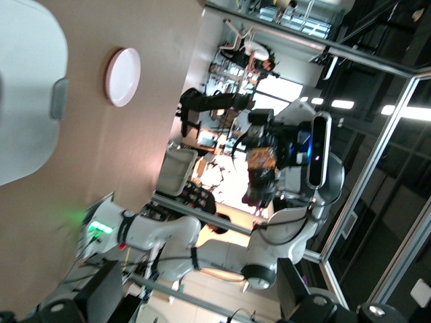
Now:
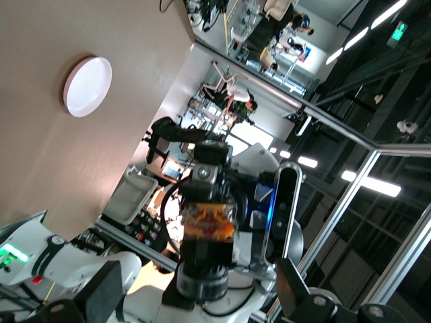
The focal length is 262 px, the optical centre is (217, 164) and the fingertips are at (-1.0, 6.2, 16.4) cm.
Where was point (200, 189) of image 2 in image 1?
[253, 141]
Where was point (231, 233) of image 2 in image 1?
[273, 165]
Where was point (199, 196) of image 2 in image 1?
[253, 145]
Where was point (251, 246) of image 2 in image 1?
[300, 178]
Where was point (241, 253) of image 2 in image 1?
[291, 182]
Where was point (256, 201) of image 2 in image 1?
[300, 144]
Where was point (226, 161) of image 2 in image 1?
[268, 121]
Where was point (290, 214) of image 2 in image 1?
[324, 150]
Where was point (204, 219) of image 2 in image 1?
[257, 156]
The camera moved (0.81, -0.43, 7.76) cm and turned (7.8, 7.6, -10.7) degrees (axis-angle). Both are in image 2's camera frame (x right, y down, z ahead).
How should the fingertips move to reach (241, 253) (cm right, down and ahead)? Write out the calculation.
Same point in image 1: (291, 182)
Lens distortion: small
With the camera's turn undone = (291, 182) rotated by (-7.8, -7.6, 10.7) degrees = (248, 228)
Disparity in y = 228 - 253 = -25 px
Pixels from centre = 228 - 164 = 64 px
Depth = (focal length * move down - pixels from centre * move ahead) / disparity = (262 * (-0.43) - 64 * 7.76) / (-25) = (-112.66 - 496.64) / (-25) = -609.3 / (-25) = 24.4 cm
Right of the camera = (x - centre x) * depth / focal length = (241 - 217) * 24.4 / 262 = 2.2 cm
Down from the camera = (y - centre y) * depth / focal length = (253 - 164) * 24.4 / 262 = 8.3 cm
From the fingertips = (right, down, depth) - fingertips = (2.2, 8.3, 24.4) - (-1.0, 6.2, 16.4) = (3.2, 2.1, 8.0) cm
Between the fingers? no
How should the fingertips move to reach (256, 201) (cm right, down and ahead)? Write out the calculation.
Same point in image 1: (300, 144)
Lens distortion: small
With the camera's turn undone = (300, 144) rotated by (-7.8, -7.6, 10.7) degrees = (262, 192)
Disparity in y = 192 - 201 = -9 px, too small to triangulate
Estimated depth ~ 24.0 cm
Right of the camera = (x - centre x) * depth / focal length = (256 - 217) * 24.0 / 262 = 3.6 cm
Down from the camera = (y - centre y) * depth / focal length = (201 - 164) * 24.0 / 262 = 3.4 cm
From the fingertips = (right, down, depth) - fingertips = (3.6, 3.4, 24.0) - (-1.0, 6.2, 16.4) = (4.6, -2.8, 7.6) cm
Between the fingers? no
